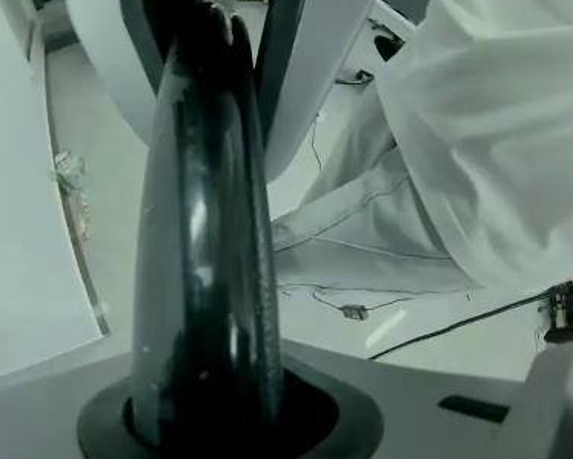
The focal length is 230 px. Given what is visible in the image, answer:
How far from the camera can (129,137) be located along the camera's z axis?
1011 mm

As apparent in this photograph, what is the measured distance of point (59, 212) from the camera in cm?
65.0

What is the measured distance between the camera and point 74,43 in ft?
3.45

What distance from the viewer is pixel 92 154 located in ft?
2.94

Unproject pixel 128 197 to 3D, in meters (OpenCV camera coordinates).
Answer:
(-0.734, -0.155, 0.916)

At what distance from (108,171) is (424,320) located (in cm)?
196.5

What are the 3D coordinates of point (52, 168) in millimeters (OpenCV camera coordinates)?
(-1030, -286, 687)

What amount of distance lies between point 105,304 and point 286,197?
1.00 m

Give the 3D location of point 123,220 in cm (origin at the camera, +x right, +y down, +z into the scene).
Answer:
(-72.6, -4.0, 87.6)

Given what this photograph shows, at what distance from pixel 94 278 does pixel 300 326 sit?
94.8 centimetres

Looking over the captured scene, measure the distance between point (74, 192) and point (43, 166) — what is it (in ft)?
0.68

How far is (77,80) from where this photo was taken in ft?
3.18

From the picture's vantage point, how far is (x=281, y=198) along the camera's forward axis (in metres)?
1.22

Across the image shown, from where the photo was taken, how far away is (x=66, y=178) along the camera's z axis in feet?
2.34

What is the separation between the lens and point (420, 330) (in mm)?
1307

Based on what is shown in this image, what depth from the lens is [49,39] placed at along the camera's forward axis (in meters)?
0.88
